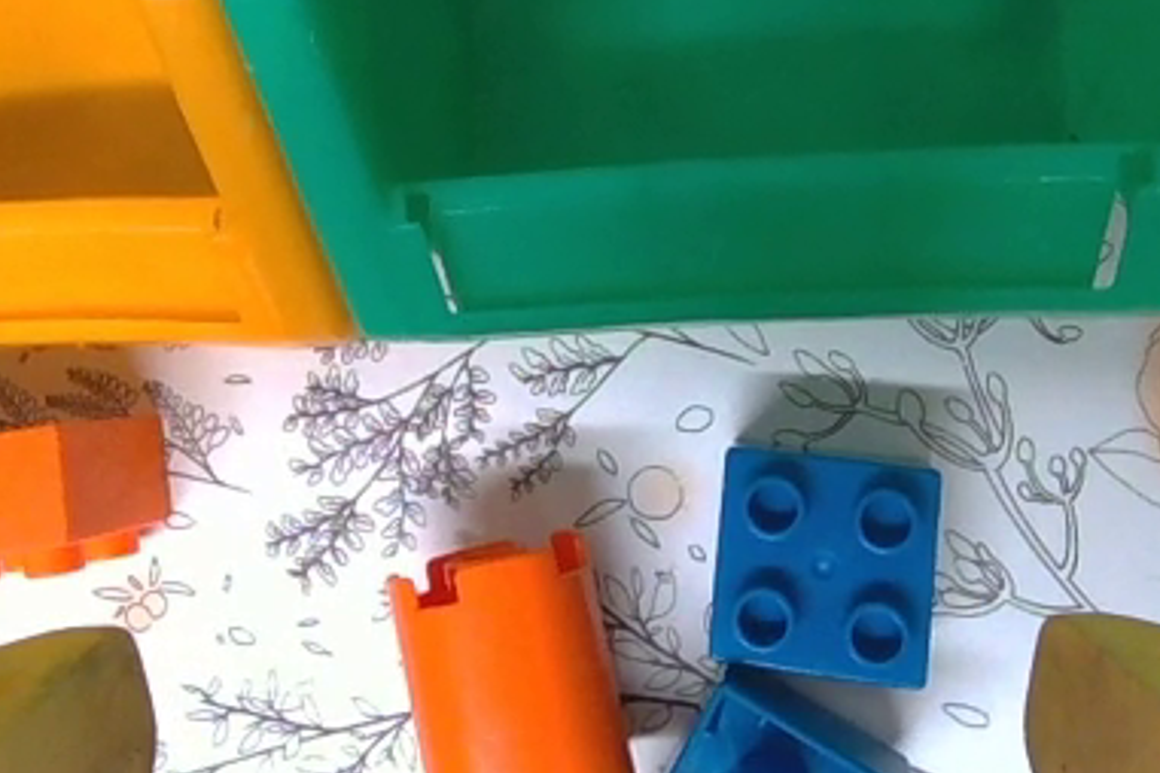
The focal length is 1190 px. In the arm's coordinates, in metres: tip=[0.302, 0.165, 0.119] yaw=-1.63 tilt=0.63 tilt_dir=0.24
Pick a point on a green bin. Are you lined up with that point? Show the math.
Green bin: at (765, 244)
Spot straight below the gripper: (708, 550)
Gap right in the image ≈ 0.012 m
Gap up in the image ≈ 0.042 m
Image right, in the arm's axes = (cos(yaw), sin(yaw)) = (cos(-1.63), sin(-1.63)) = (-0.059, -0.998)
Image up, in the arm's axes = (-sin(yaw), cos(yaw)) = (0.998, -0.059)
Move = gap right * image right + gap up * image up = 0.012 * (-0.059, -0.998) + 0.042 * (0.998, -0.059) = (0.041, -0.014) m
Target = tip + move = (0.302, 0.165) + (0.041, -0.014) = (0.343, 0.151) m
Distance to move = sqrt(0.041^2 + (-0.014)^2) = 0.043 m
Lined up (within 0.02 m)? 0.043 >= 0.02, so no
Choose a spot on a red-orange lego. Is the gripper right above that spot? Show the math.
Red-orange lego: at (509, 707)
Spot straight below the gripper: (708, 550)
Gap right in the image ≈ -0.028 m
Gap up in the image ≈ -0.022 m
Image right, in the arm's axes = (cos(yaw), sin(yaw)) = (cos(-1.63), sin(-1.63)) = (-0.059, -0.998)
Image up, in the arm's axes = (-sin(yaw), cos(yaw)) = (0.998, -0.059)
Move = gap right * image right + gap up * image up = -0.028 * (-0.059, -0.998) + (-0.022) * (0.998, -0.059) = (-0.020, 0.029) m
Target = tip + move = (0.302, 0.165) + (-0.020, 0.029) = (0.282, 0.194) m
Distance to move = sqrt((-0.020)^2 + 0.029^2) = 0.035 m
Lined up (within 0.02 m)? 0.035 >= 0.02, so no
